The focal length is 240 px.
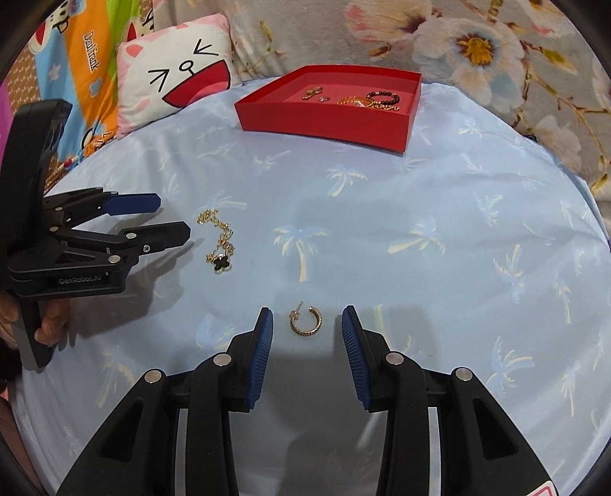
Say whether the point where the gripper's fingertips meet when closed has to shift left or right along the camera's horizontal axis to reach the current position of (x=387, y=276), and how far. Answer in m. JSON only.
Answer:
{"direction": "right", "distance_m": 0.052}

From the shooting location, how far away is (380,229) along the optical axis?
0.17m

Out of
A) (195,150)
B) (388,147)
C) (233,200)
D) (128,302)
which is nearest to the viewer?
(128,302)

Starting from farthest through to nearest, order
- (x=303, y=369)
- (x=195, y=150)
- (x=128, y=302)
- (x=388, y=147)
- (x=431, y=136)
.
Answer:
1. (x=195, y=150)
2. (x=431, y=136)
3. (x=388, y=147)
4. (x=128, y=302)
5. (x=303, y=369)

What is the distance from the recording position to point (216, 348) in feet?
0.40

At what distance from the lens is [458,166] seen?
226mm

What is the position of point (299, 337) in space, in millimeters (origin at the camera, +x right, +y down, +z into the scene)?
(-4, 45, 127)

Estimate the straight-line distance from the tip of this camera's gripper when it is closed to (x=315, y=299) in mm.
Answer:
16

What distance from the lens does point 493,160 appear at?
22.3 cm

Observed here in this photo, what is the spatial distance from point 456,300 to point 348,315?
0.269 ft

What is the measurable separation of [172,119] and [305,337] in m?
0.58

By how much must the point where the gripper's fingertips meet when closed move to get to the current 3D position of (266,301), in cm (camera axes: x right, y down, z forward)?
(-2.6, -0.9, 1.2)

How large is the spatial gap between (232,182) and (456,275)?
217 millimetres

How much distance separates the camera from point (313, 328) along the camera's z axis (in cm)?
13.0

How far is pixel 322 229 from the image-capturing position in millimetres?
177

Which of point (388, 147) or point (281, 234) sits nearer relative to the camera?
point (281, 234)

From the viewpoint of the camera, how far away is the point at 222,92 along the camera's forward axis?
422mm

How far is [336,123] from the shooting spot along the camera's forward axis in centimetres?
24.5

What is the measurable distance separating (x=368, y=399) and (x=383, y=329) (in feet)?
0.22

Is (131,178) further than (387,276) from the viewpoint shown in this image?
Yes

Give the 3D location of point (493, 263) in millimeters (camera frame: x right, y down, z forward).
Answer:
(147, 6, 144)

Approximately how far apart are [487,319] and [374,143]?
0.22m

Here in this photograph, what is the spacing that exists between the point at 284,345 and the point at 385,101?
1.246 ft

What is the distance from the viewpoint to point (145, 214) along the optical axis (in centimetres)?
20.4

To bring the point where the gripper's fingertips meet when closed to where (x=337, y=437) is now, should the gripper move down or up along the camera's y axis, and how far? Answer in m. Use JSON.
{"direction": "down", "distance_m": 0.053}

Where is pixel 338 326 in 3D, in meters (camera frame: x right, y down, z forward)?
(0.018, 0.040, 0.130)

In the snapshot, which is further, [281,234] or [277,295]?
[281,234]
